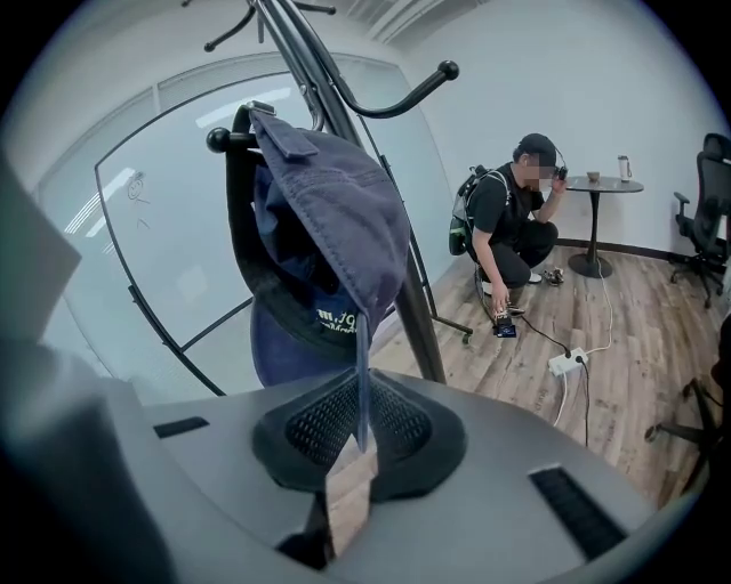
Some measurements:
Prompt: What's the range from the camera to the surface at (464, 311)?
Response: 115.5cm

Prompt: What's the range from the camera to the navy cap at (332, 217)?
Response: 9.1cm

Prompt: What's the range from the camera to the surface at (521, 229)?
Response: 82.5cm

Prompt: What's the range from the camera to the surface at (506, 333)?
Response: 85.0cm

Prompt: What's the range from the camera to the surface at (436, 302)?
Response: 137.1cm

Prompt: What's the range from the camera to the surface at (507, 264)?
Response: 84.4cm

